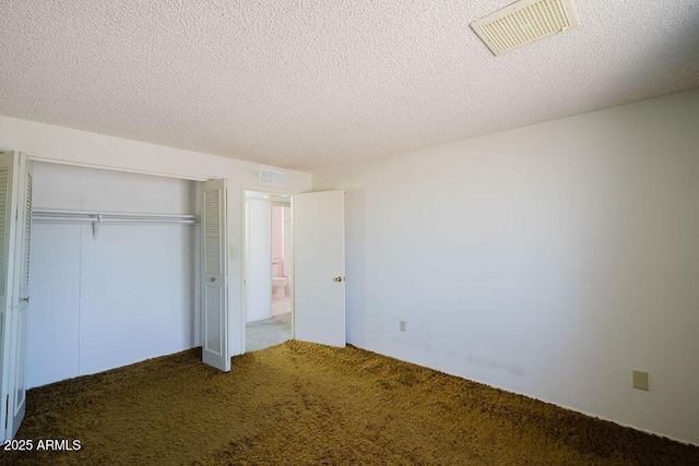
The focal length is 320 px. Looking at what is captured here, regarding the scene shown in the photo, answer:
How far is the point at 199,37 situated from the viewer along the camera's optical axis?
1492 millimetres

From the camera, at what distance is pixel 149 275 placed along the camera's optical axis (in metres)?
3.68

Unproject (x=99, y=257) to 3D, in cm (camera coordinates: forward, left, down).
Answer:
(333, 259, 25)

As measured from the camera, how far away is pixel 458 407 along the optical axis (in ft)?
8.62

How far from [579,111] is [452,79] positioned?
1.25 meters

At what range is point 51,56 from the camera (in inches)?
64.3

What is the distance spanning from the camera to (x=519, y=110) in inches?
95.0

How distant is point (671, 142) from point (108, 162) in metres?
4.43

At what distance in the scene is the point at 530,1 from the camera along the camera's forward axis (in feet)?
4.25

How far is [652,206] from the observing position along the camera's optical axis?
223cm

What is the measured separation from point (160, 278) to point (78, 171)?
1366 millimetres

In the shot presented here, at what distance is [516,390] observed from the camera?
2822mm

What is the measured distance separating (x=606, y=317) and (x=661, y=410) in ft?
2.15

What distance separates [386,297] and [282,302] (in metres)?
3.63

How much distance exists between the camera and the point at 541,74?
188 cm

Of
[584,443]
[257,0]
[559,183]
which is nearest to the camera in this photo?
[257,0]

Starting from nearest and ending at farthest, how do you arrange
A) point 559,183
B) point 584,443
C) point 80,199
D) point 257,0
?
point 257,0, point 584,443, point 559,183, point 80,199

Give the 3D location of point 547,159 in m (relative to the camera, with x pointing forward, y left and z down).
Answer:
(2.67, -1.64, -0.61)

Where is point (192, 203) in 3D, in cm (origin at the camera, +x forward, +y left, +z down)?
(405, 197, -37)

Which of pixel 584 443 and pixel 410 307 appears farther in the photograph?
pixel 410 307

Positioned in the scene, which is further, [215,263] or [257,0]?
[215,263]

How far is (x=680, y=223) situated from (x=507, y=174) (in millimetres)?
1179

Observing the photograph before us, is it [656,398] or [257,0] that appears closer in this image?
[257,0]
